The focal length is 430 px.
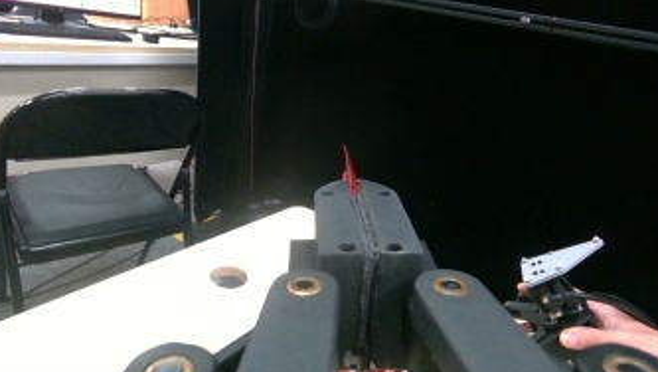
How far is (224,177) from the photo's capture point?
5.482 ft

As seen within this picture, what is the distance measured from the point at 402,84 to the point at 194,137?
0.678 metres

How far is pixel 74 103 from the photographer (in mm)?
801

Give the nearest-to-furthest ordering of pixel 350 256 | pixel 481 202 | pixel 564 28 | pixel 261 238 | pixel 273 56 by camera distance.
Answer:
pixel 350 256 → pixel 261 238 → pixel 564 28 → pixel 481 202 → pixel 273 56

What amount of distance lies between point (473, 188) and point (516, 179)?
12.6 cm

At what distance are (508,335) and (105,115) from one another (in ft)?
3.159

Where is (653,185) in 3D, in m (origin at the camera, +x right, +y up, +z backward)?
(0.790, 0.002, -1.075)

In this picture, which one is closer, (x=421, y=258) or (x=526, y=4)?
(x=421, y=258)

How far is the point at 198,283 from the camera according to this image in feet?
1.717

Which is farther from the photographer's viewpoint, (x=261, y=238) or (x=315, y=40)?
(x=315, y=40)

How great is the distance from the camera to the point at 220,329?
46.0 cm

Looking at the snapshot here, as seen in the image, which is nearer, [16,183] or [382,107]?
[16,183]

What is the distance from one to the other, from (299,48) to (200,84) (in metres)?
0.393

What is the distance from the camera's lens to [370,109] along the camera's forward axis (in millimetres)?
1462

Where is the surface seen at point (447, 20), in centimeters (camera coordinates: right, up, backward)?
(34.6, 48.5, -127.3)

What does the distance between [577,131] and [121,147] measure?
114.1 centimetres

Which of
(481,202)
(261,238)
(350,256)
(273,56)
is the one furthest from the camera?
(273,56)

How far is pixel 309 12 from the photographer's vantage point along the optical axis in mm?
1523

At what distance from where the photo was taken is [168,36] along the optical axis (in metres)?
1.766

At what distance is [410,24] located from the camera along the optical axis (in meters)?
1.335

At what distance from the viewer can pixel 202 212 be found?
1.666 metres

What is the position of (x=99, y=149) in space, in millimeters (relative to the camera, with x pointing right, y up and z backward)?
(-511, 82, -927)

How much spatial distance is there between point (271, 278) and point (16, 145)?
602 mm
